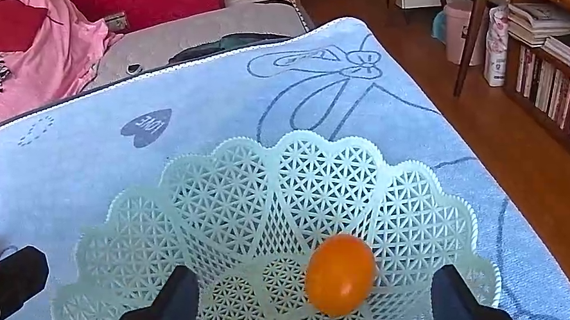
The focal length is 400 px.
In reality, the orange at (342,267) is 0.035 meters wide.
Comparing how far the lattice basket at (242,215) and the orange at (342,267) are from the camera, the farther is the lattice basket.
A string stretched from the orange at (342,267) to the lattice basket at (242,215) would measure 0.091 meters.
